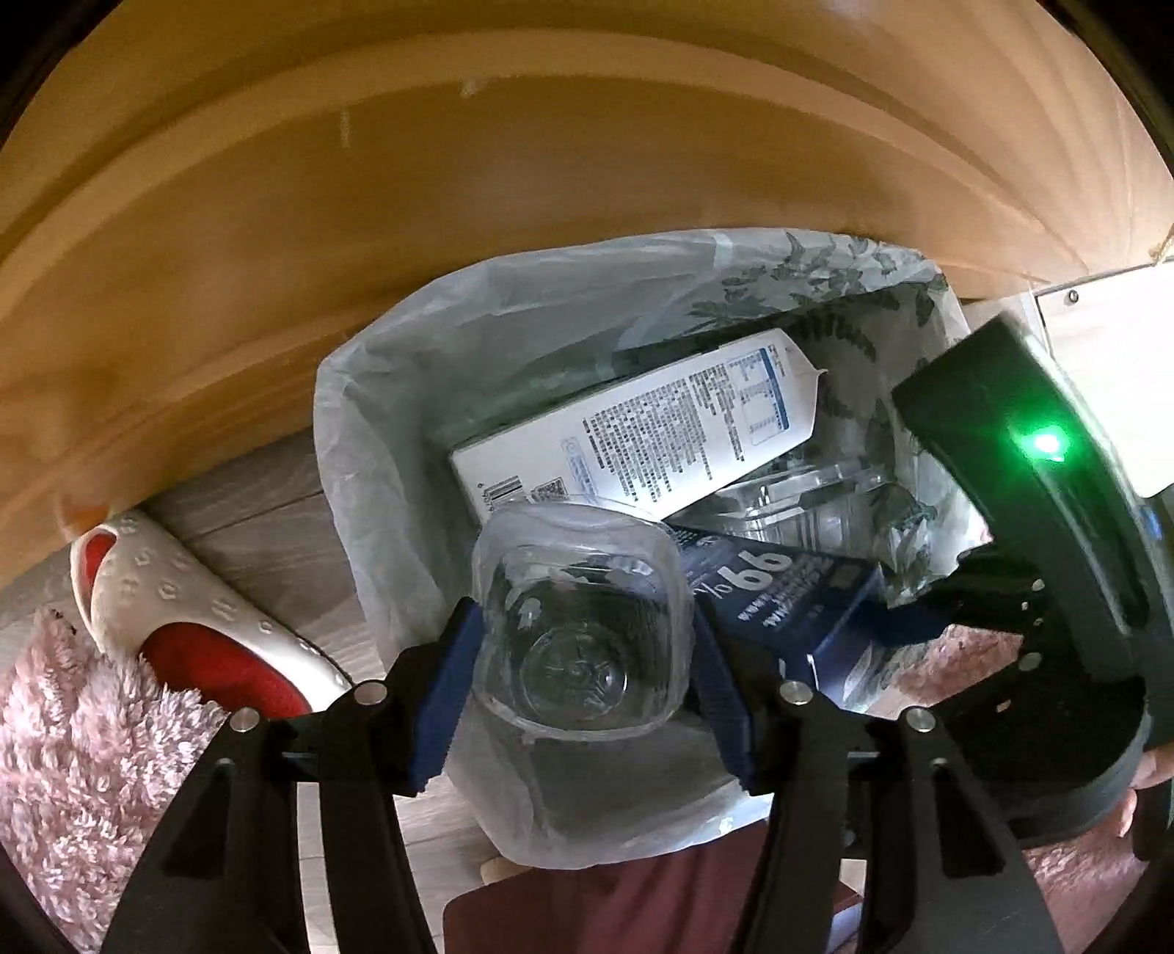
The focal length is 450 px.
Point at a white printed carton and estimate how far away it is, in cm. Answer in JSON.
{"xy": [646, 426], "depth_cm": 22.1}
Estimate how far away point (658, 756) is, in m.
0.156
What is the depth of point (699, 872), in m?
0.198
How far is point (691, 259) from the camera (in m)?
0.123
